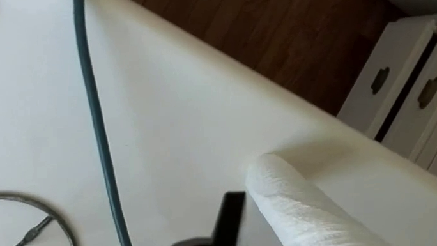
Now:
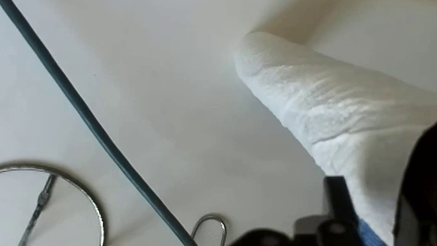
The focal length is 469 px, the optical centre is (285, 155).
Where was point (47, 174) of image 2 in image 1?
[46, 214]
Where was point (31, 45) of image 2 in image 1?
[91, 106]
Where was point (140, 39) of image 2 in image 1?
[177, 129]
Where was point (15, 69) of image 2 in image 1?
[64, 118]
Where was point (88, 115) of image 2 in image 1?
[111, 177]
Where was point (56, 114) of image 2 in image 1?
[79, 165]
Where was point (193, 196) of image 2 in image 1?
out of view
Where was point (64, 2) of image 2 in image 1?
[130, 81]
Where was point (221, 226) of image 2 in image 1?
out of view
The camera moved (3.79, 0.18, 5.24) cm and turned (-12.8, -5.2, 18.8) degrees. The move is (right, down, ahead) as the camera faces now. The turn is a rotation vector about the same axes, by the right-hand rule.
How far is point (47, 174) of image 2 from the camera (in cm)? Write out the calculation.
In image 1: (46, 214)
Lens distortion: small
Corrected for the turn = (46, 214) rotated by (12.8, 5.2, -18.8) degrees = (114, 173)
Parallax in x = 114 - 47 = 67 px
Pixels from centre = 114 - 285 = -171 px
Depth = (focal length × move right - pixels from centre × move ahead) / parallax = (469 × 3.79 - (-171) × 5.24) / 67 = (1777.51 - (-896.04)) / 67 = 2673.55 / 67 = 39.9 cm
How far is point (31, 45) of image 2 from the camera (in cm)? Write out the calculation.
In image 1: (91, 106)
Lens distortion: small
Corrected for the turn = (91, 106) rotated by (12.8, 5.2, -18.8) degrees = (111, 61)
Parallax in x = 111 - 31 = 80 px
Pixels from centre = 111 - 285 = -174 px
Depth = (focal length × move right - pixels from centre × move ahead) / parallax = (469 × 3.79 - (-174) × 5.24) / 80 = (1777.51 - (-911.76)) / 80 = 2689.27 / 80 = 33.6 cm
